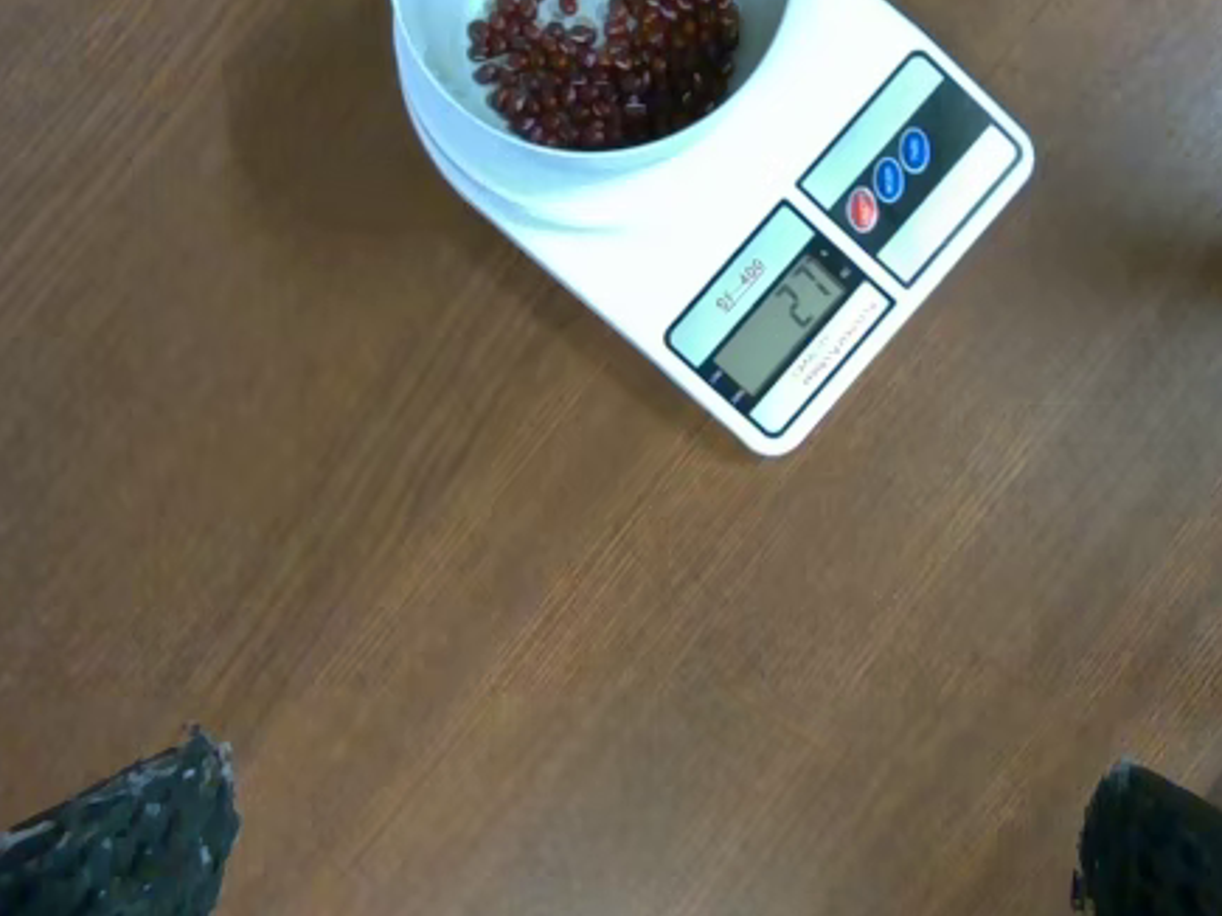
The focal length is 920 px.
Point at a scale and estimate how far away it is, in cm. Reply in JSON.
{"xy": [757, 245], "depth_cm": 32.7}
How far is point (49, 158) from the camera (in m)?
0.354
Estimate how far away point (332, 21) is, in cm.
35.5
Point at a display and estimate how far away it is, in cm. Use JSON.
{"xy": [793, 310], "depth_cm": 32.9}
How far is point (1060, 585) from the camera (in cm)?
34.2
